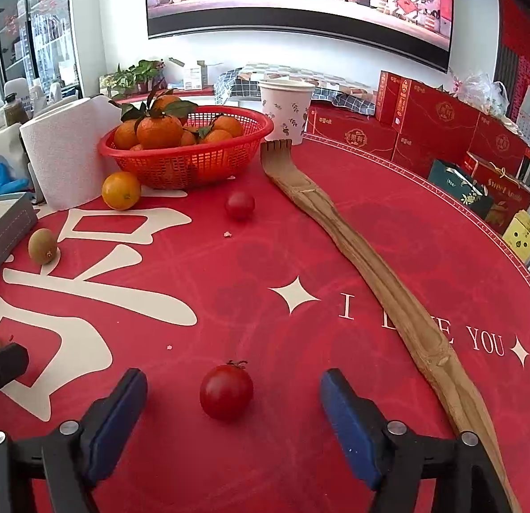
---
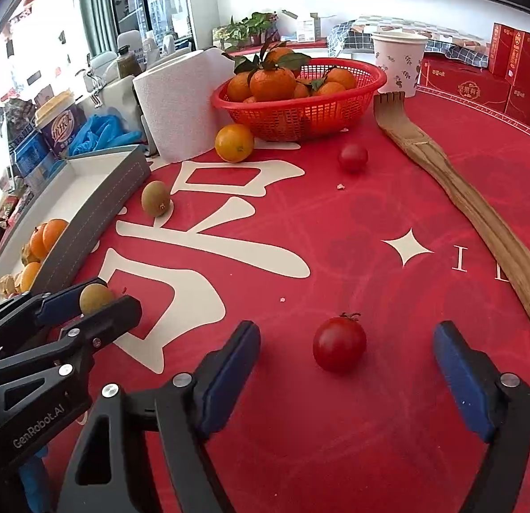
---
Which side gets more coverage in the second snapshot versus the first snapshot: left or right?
Left
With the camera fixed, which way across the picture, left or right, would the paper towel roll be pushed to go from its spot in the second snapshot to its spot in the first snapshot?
Left
